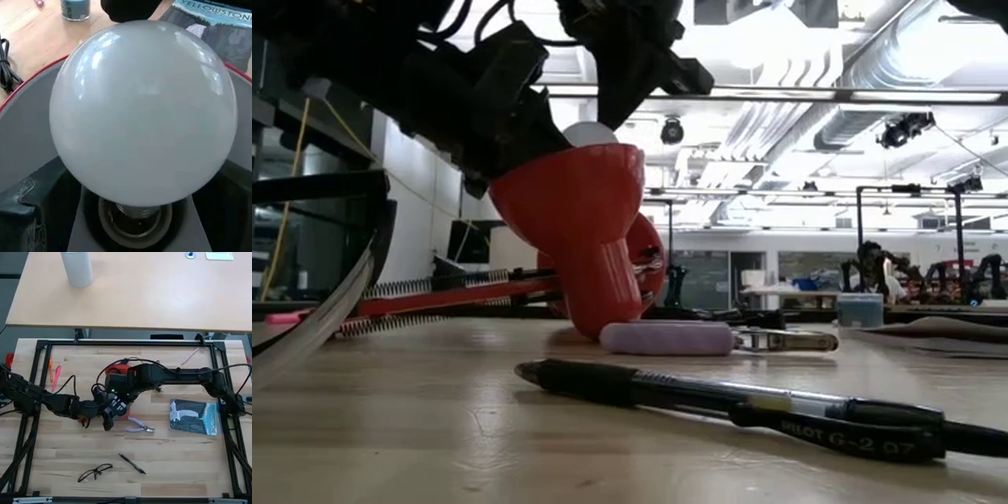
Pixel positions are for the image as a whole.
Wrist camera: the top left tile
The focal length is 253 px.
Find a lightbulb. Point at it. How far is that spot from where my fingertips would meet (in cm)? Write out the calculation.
Where the fingertips would meet: at (138, 158), depth ≈ 11.0 cm
Lightbulb: at (141, 112), depth ≈ 6.6 cm
Ahead = object depth − fingertip depth = 6.6 − 11.0 = -4.4 cm
Right of the fingertips ≈ -0.3 cm
Down from the fingertips ≈ -1.9 cm
Straight-line distance = √(ahead² + right² + down²) = √((-4.4)² + (-0.3)² + (-1.9)²) = 4.8 cm
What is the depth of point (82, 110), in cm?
6.9
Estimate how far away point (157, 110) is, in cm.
6.6
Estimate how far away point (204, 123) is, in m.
0.066
